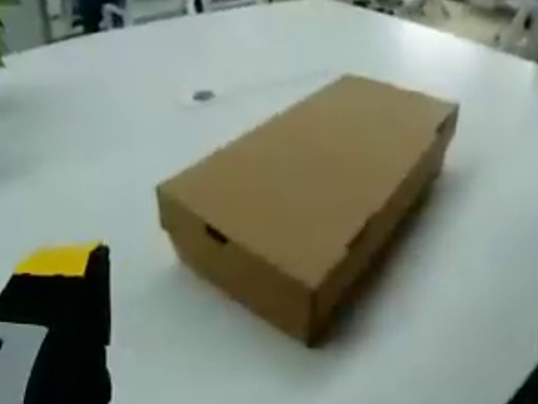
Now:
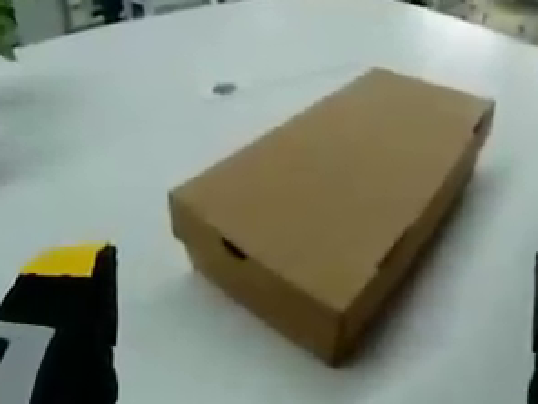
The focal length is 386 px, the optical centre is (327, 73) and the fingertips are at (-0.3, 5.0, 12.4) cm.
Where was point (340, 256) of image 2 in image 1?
[312, 237]
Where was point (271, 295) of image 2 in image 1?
[250, 277]
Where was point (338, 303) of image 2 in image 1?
[310, 279]
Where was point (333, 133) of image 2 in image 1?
[306, 134]
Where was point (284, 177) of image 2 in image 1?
[259, 172]
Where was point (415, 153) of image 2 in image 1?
[381, 150]
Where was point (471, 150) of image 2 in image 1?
[436, 148]
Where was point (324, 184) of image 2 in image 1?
[296, 178]
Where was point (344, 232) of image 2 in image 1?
[314, 218]
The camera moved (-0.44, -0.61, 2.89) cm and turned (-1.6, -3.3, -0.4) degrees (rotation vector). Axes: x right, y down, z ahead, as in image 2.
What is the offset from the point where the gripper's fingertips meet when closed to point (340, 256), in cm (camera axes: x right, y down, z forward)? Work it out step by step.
In image 1: (312, 237)
Lens distortion: too large to triangulate
Estimated depth ≈ 21.4 cm
Right of the camera ≈ 0.8 cm
Down from the camera ≈ 11.0 cm
From the fingertips = (right, down, depth) - fingertips = (0.8, 11.0, 21.4) - (-0.3, 5.0, 12.4) = (1.1, 6.0, 9.0) cm
Between the fingers? no
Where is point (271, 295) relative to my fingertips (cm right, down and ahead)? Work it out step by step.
In image 1: (250, 277)
Lens distortion: too large to triangulate
Estimated depth ≈ 21.8 cm
Right of the camera ≈ -3.6 cm
Down from the camera ≈ 14.3 cm
From the fingertips = (right, down, depth) - fingertips = (-3.6, 14.3, 21.8) - (-0.3, 5.0, 12.4) = (-3.3, 9.3, 9.4) cm
Between the fingers? no
